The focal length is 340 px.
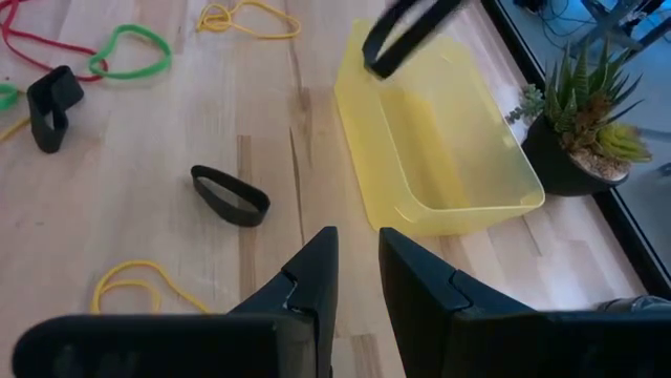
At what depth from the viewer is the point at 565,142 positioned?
12.78 inches

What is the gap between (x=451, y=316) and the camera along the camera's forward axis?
0.061 m

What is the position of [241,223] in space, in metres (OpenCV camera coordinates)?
(-0.062, 0.024, 0.229)

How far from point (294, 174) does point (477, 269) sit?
17.1 cm

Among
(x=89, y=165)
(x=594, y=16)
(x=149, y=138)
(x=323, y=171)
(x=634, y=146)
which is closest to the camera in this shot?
(x=89, y=165)

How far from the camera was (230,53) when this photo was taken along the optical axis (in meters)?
0.310

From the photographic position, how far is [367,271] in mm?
248

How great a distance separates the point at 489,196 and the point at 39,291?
315mm

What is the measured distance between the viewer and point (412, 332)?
0.261 ft

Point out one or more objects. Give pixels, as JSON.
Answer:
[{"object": "small dark band", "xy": [232, 196]}]

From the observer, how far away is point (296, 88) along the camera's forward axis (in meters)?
0.316

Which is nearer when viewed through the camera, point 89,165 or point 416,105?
point 89,165

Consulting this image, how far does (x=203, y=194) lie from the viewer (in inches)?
9.00

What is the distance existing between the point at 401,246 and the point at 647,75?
421.2 centimetres

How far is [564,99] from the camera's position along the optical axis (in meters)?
0.324

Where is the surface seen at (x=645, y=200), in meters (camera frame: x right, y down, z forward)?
(1.904, 0.080, 2.064)

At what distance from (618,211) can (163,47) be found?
19.25 inches

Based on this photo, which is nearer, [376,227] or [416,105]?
[376,227]
